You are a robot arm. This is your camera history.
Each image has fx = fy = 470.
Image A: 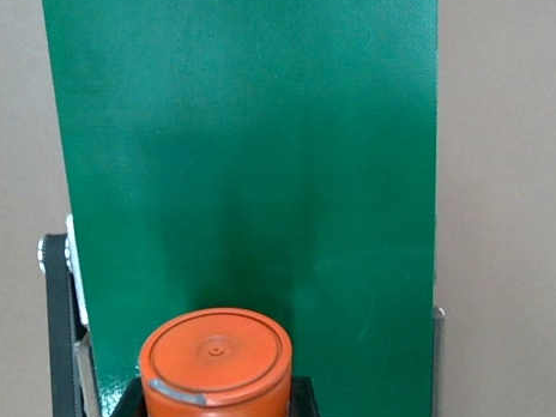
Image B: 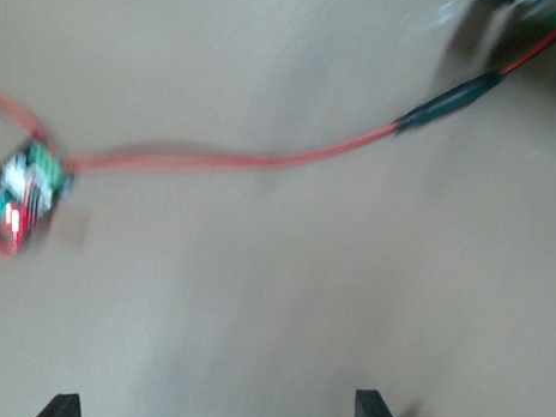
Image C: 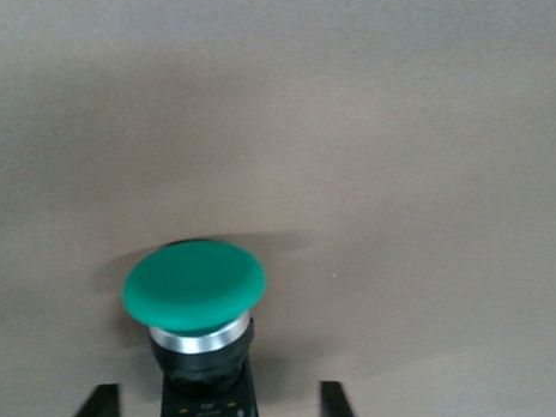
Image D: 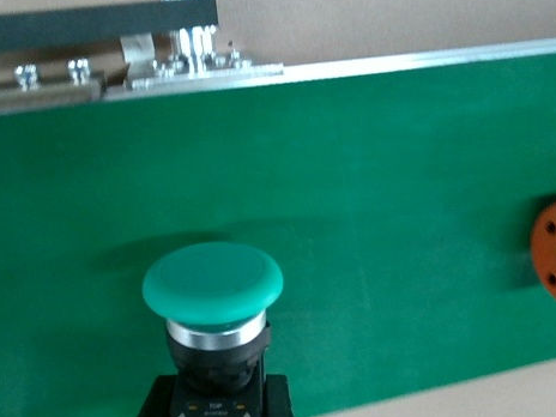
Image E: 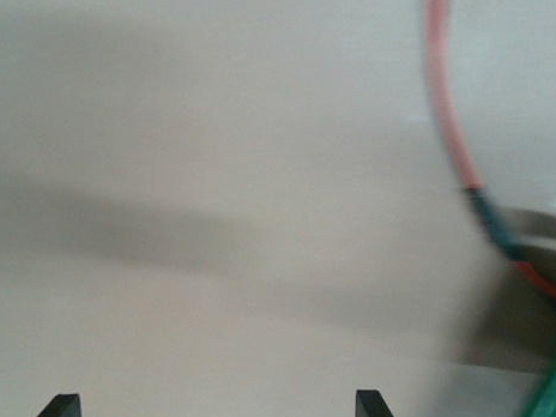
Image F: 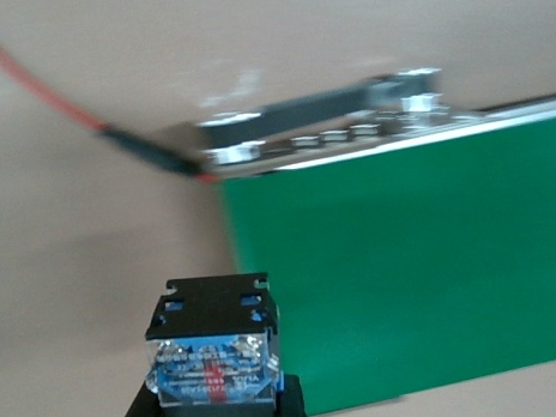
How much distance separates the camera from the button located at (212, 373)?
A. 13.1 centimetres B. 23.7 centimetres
A.
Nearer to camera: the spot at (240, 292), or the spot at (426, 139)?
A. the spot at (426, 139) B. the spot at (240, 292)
B.
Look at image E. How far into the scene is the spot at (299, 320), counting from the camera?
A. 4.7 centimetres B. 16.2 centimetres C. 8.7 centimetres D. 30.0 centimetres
D.
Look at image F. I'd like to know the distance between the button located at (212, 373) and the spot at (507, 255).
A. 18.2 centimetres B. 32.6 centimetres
A.
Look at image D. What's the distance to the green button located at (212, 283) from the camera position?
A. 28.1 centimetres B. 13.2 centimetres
B.
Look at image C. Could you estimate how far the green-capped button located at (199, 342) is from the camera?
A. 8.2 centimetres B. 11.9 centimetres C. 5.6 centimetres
B.
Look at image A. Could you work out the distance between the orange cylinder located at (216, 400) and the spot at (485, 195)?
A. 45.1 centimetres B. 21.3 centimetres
B.
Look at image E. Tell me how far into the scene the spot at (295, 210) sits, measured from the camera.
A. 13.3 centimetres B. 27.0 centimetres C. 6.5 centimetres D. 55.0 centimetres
B.
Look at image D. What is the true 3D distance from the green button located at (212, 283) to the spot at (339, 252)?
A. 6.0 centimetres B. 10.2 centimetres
A.
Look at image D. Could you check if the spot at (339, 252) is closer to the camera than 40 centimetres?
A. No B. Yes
B.
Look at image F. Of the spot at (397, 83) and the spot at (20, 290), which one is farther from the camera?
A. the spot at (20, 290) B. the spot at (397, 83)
A.
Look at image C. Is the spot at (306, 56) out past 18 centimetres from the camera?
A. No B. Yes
A.
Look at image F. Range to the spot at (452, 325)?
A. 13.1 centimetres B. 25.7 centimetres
B.
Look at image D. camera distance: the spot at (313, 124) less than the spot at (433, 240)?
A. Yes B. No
A.
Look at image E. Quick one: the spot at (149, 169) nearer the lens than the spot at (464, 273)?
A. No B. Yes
B.
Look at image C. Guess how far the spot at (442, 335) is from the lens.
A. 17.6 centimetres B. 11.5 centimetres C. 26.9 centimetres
A.
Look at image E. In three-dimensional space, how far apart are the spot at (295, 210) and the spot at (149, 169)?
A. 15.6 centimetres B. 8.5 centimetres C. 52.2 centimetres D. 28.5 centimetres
B.
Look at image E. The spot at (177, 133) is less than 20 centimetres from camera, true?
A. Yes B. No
B.
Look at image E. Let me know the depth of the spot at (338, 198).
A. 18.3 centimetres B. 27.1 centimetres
B.
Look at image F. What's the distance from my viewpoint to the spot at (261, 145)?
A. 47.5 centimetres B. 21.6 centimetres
B.
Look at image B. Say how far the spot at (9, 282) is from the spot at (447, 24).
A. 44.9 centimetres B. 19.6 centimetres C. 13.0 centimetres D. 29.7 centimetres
D.
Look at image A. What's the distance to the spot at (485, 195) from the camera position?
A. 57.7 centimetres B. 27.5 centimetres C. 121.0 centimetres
B.
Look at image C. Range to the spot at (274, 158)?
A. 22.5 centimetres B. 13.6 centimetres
B.
